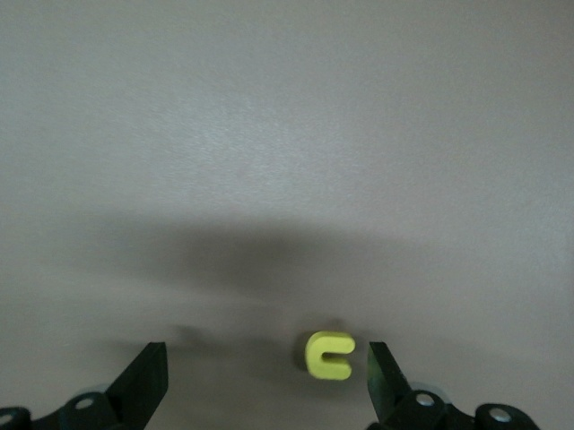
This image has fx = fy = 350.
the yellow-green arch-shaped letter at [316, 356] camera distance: 181mm
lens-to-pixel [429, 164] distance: 188mm
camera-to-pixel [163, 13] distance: 170mm
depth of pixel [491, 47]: 188mm
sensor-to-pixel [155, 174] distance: 174mm
